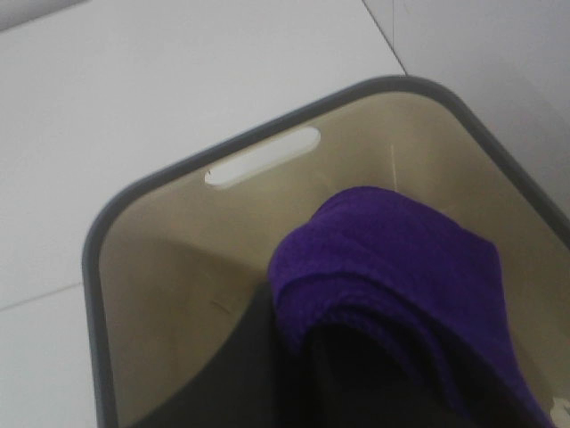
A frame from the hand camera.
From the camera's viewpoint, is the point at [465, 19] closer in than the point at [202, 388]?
No.
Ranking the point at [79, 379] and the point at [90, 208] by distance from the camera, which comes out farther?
The point at [90, 208] is deeper.
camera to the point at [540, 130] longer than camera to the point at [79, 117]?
No.
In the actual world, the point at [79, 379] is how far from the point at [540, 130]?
Close to 0.530 m.
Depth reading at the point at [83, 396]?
The point at [83, 396] sits about 0.424 m away.
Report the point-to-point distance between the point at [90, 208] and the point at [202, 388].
approx 0.513 m
